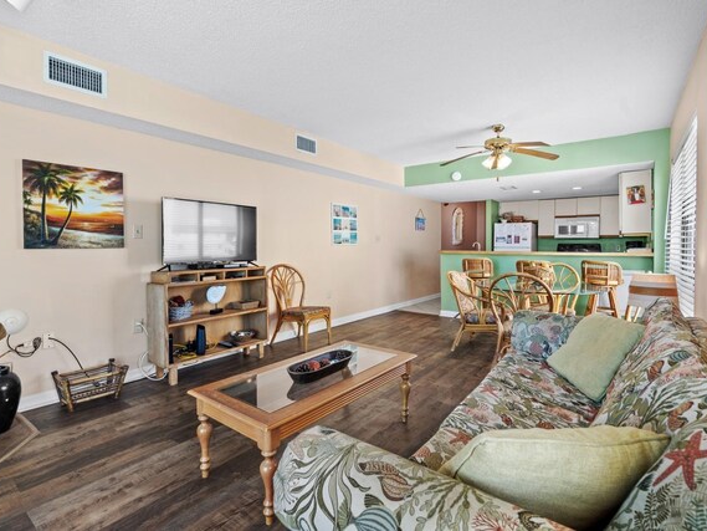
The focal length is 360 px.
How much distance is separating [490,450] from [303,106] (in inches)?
139

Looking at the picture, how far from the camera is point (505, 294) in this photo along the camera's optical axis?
353 cm

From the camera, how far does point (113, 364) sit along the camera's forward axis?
2989 mm

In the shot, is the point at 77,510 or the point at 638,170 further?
the point at 638,170

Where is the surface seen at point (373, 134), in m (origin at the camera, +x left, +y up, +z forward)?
(-0.25, 1.61, 4.48)

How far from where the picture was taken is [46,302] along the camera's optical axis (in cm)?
283

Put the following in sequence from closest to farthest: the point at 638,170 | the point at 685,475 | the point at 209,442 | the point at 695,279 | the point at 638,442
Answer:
the point at 685,475 < the point at 638,442 < the point at 209,442 < the point at 695,279 < the point at 638,170

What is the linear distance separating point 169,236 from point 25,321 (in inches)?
46.6

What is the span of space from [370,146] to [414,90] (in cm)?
180

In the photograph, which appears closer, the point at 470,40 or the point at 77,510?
the point at 77,510

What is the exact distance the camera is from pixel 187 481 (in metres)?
1.86

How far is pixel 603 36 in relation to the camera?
7.86ft

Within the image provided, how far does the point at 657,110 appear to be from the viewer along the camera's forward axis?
363 cm

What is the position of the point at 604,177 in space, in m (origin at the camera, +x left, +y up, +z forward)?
(-3.67, 1.29, 5.26)

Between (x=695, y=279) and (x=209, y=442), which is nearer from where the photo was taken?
(x=209, y=442)

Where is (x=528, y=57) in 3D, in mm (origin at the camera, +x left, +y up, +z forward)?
(-1287, 1522, 2646)

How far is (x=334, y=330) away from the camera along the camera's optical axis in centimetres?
518

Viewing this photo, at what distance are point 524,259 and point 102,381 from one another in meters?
5.39

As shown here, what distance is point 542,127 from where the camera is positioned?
13.6ft

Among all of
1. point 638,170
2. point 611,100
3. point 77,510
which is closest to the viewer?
point 77,510

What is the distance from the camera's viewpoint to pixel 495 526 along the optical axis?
1.97 ft

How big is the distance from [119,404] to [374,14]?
3237mm

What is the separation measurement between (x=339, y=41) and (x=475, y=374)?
2.94 m
